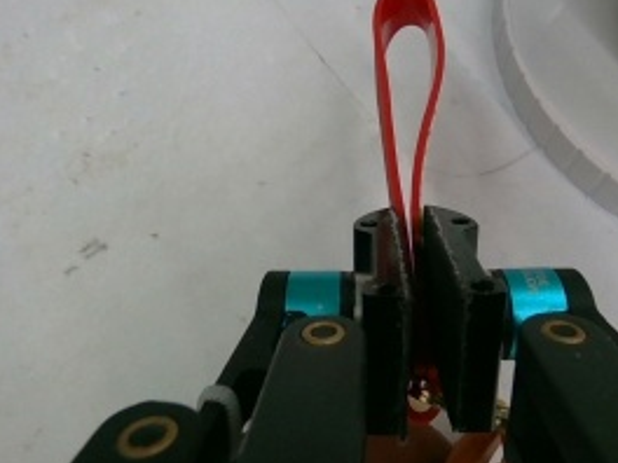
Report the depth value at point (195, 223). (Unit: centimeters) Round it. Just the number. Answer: 17
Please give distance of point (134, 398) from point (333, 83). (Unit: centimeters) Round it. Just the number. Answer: 12
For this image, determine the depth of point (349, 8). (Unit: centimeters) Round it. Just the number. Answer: 19
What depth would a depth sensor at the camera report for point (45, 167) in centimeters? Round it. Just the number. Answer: 19
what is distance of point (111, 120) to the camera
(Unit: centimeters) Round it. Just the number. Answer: 19
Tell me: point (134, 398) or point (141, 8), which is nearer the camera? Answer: point (134, 398)
